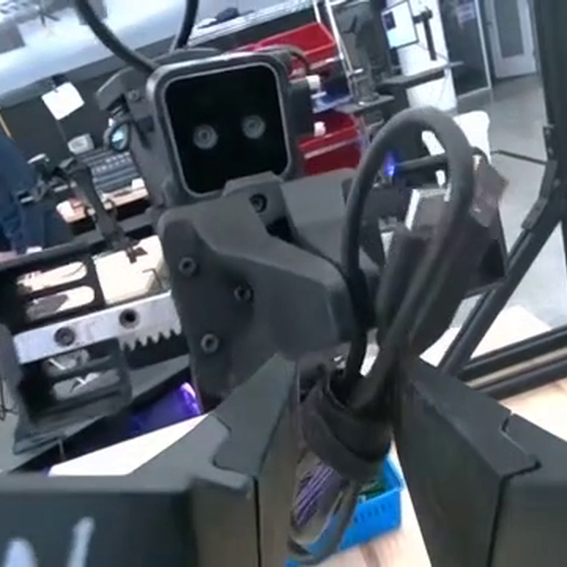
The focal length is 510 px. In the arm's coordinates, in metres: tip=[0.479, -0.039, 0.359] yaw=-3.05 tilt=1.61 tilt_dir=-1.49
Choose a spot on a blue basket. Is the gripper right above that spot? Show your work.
Blue basket: at (378, 511)
Going straight down, the gripper lands at: (353, 396)
Error right in the image ≈ -0.028 m (measured in the arm's xy plane; from this camera angle, the point appears right of the landing spot)
Error up in the image ≈ 0.289 m (measured in the arm's xy plane; from this camera angle, the point appears below the landing spot)
Image right, in the arm's axes = (cos(yaw), sin(yaw)) = (cos(-3.05), sin(-3.05)) = (-0.996, -0.091)
Image up, in the arm's axes = (-sin(yaw), cos(yaw)) = (0.091, -0.996)
Move = error right * image right + error up * image up = -0.028 * (-0.996, -0.091) + 0.289 * (0.091, -0.996) = (0.054, -0.285) m
New position = tip + move = (0.479, -0.039) + (0.054, -0.285) = (0.533, -0.324) m
Distance to move = sqrt(0.054^2 + (-0.285)^2) = 0.290 m
Lined up (within 0.02 m)? 0.290 >= 0.02, so no
